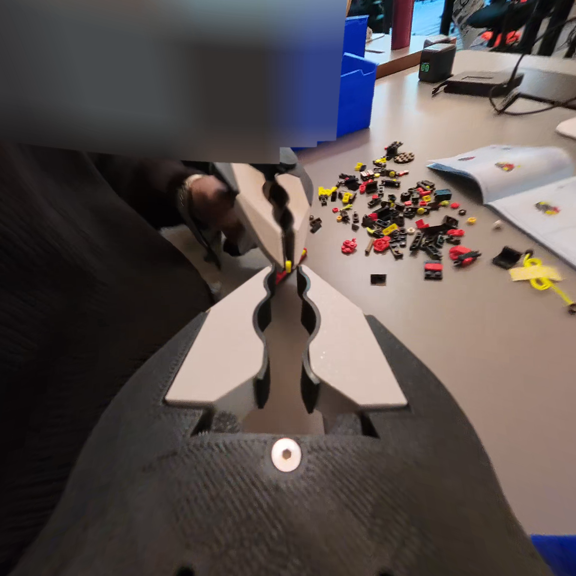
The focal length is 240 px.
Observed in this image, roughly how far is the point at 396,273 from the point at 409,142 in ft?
1.060

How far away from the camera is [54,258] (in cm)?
17.0

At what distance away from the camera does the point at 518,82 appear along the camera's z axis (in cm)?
46.8

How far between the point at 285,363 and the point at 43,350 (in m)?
0.171

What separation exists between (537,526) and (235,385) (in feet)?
0.628

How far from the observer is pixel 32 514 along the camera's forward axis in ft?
0.414

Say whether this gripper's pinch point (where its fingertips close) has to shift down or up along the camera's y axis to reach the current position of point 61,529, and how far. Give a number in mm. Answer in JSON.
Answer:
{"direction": "down", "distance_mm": 58}

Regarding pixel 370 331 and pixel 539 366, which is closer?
pixel 370 331

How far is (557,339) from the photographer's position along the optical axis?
185 millimetres

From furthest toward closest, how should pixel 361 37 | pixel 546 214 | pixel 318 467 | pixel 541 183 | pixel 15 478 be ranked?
pixel 361 37
pixel 541 183
pixel 546 214
pixel 15 478
pixel 318 467

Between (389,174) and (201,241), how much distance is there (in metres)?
0.306

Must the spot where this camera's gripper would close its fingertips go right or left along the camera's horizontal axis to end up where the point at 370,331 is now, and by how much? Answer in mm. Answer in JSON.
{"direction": "right", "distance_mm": 29}

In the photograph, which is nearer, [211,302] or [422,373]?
[422,373]

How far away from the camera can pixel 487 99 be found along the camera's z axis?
1.559ft

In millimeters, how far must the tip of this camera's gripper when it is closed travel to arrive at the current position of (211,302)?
158

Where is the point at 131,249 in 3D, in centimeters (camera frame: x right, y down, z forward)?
(-15.8, -3.9, 24.5)

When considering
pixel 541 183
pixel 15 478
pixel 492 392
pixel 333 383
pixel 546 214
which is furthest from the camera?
pixel 541 183

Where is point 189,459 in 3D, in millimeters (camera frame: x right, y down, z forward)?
(-20, 35, 49)

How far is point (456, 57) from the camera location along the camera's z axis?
0.686 meters

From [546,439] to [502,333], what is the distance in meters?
0.075

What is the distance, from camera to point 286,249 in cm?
17.0

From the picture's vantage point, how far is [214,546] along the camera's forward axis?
0.039 m

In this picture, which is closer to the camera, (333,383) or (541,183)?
(333,383)

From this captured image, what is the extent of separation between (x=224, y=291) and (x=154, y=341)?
0.113 meters

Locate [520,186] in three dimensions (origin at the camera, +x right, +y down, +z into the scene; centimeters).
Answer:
(27.7, -12.1, 28.8)

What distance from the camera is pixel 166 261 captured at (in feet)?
0.901

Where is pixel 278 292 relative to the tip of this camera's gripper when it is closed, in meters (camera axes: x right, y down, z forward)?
(-0.011, 0.020, 0.130)
